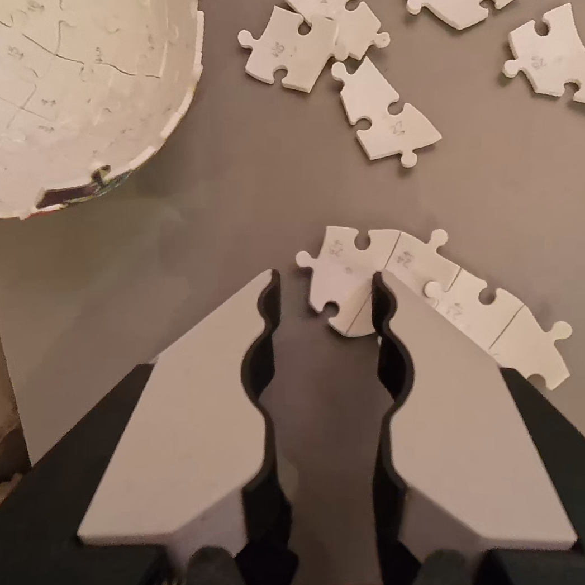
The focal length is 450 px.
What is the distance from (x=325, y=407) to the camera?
5.93 inches

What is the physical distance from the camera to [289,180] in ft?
0.55

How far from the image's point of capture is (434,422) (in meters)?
0.08

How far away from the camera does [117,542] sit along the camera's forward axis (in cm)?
6.2

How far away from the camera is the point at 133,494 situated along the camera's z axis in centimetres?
6.8

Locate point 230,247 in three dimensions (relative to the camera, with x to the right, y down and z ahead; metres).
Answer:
(-0.021, -0.015, 0.167)

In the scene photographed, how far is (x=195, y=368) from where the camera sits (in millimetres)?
94

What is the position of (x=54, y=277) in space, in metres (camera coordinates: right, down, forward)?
(-0.087, -0.004, 0.175)

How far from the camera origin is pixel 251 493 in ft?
0.22

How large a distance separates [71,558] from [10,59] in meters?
0.19

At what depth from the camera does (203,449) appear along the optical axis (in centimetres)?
7.5

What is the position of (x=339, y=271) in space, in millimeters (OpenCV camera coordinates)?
(17, -6, 156)

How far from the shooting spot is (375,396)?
148 millimetres
